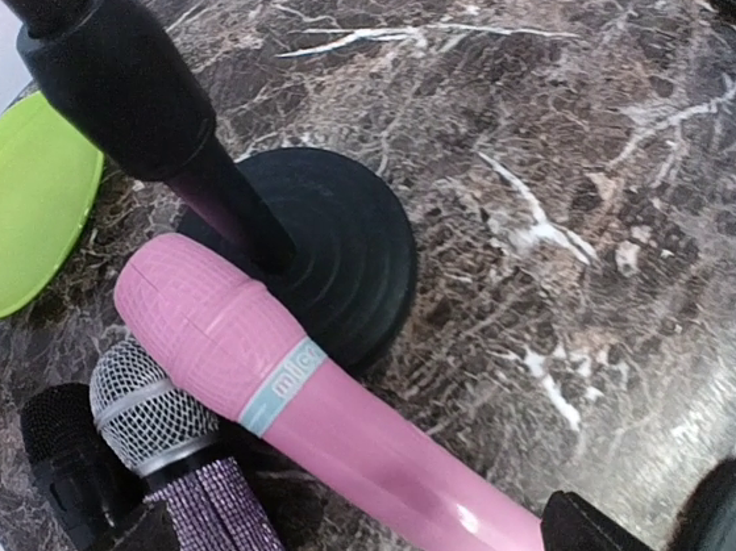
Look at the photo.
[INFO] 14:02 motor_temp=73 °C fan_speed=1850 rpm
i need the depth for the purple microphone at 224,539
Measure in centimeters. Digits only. 13.1
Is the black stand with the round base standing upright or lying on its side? Standing upright
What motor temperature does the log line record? 73 °C
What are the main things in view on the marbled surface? Microphones, a black stand with a round base, and a bright green object
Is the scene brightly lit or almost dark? Brightly lit
